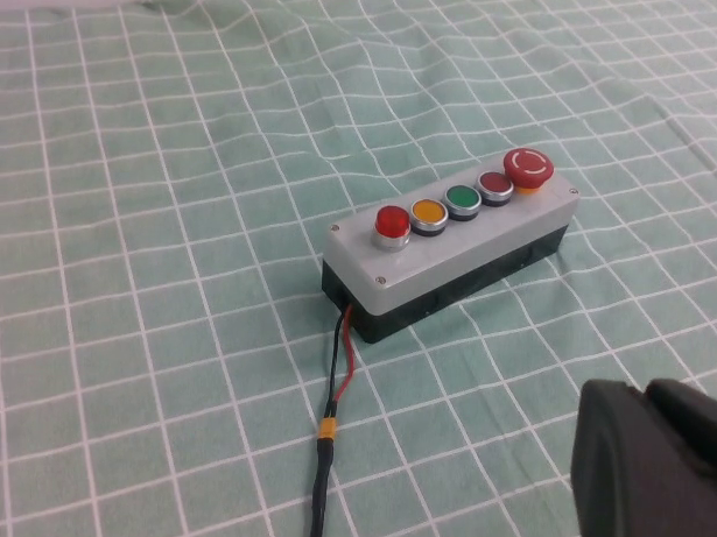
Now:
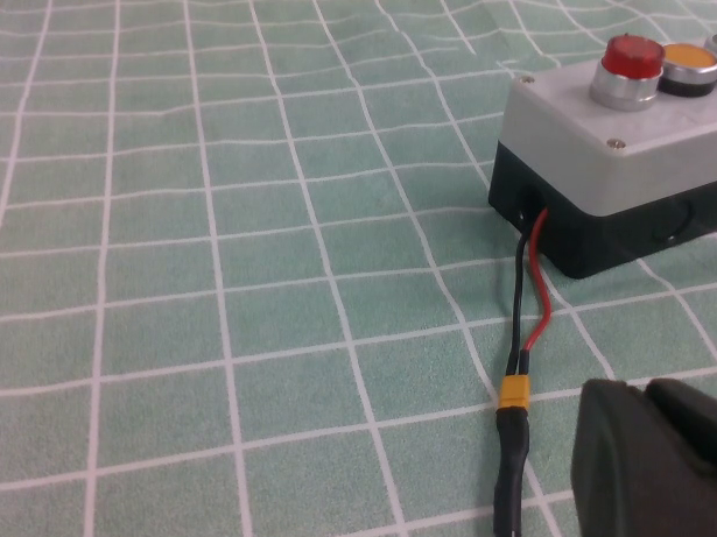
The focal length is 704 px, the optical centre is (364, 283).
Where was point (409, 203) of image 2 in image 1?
[270, 293]
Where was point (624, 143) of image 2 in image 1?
[385, 280]
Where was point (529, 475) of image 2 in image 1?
[333, 475]
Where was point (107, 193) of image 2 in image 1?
[66, 302]
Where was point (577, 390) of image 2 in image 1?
[363, 421]
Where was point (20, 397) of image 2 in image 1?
[42, 458]
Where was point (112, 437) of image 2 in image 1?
[101, 477]
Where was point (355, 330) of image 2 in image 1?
[237, 394]
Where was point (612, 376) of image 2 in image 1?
[384, 411]
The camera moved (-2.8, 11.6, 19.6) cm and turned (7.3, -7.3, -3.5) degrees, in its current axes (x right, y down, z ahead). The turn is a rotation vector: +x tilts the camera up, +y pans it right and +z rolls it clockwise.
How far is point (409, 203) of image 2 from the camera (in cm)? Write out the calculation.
Same point in image 1: (270, 293)
Lens distortion: small
Corrected for the turn = (270, 293) rotated by (-7.3, 7.3, 3.5) degrees = (357, 380)
Parallax in y = 380 - 203 = 177 px
Pixels from centre = 380 - 283 = 97 px
Depth = (focal length · move down - pixels from centre · move ahead) / parallax = (704 · 11.6 - 97 · 19.6) / 177 = (8166.4 - 1901.2) / 177 = 6265.2 / 177 = 35.4 cm
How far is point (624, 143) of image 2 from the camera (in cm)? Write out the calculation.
Same point in image 1: (385, 280)
Lens distortion: small
Corrected for the turn = (385, 280) rotated by (-7.3, 7.3, 3.5) degrees = (474, 375)
Parallax in y = 375 - 143 = 232 px
Pixels from centre = 375 - 283 = 92 px
Depth = (focal length · move down - pixels from centre · move ahead) / parallax = (704 · 11.6 - 92 · 19.6) / 232 = (8166.4 - 1803.2) / 232 = 6363.2 / 232 = 27.4 cm
